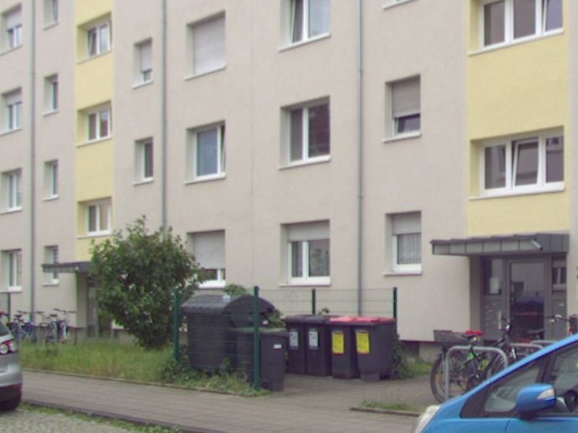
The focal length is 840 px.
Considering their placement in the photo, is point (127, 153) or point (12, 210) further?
point (12, 210)

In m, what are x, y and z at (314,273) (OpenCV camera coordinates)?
(0.65, 1.33, 20.06)

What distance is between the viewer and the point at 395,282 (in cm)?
1709

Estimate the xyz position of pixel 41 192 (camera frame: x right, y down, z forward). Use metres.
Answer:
(-7.95, -0.68, 29.83)

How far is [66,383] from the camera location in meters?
15.6

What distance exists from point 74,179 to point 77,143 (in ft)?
3.69

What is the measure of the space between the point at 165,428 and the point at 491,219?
25.3 ft

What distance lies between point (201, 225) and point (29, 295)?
9.79 meters

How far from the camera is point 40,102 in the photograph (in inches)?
1186

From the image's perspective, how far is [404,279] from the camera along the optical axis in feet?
55.5

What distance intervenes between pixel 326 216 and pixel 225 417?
8.70 metres

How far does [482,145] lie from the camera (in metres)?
16.0

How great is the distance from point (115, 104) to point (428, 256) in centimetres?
1314

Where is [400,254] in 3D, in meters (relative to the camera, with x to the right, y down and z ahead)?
(2.37, 0.77, 17.62)

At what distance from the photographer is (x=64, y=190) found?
28511 millimetres

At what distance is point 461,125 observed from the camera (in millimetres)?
15997

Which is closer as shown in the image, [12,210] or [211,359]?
[211,359]

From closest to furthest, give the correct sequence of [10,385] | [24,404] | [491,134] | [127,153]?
[10,385]
[24,404]
[491,134]
[127,153]

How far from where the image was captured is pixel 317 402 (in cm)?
1172

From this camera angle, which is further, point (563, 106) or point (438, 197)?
point (438, 197)

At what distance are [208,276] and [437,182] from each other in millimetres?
6104

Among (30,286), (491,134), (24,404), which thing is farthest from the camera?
(30,286)

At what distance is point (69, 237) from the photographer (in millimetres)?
28202
